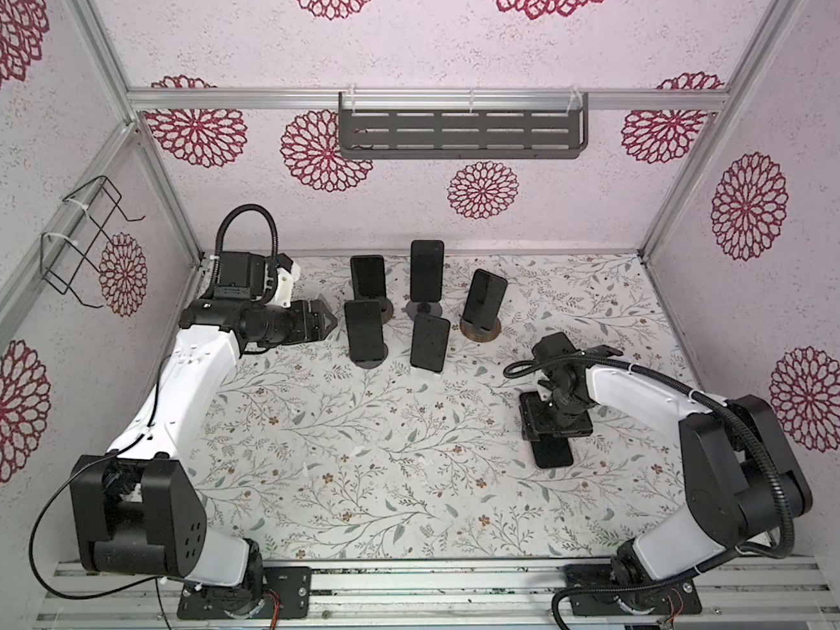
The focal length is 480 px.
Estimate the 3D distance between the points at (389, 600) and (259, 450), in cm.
35.1
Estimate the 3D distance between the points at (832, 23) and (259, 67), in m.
0.964
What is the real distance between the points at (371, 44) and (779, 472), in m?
0.871
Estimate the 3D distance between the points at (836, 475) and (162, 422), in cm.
96.9
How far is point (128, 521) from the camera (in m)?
0.447
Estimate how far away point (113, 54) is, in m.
0.887
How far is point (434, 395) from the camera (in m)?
0.988
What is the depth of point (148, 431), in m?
0.456
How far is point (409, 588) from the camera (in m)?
0.769
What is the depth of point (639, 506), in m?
0.844
